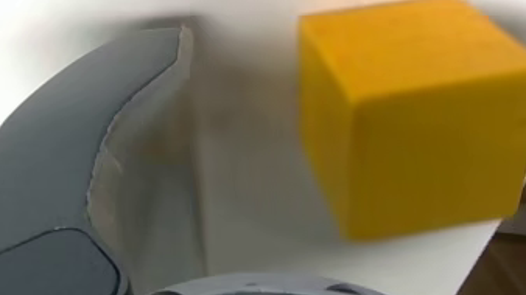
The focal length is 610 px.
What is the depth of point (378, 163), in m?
0.12
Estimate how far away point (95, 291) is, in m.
0.07
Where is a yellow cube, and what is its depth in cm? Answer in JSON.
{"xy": [424, 97], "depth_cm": 11.9}
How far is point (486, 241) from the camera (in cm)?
20.1
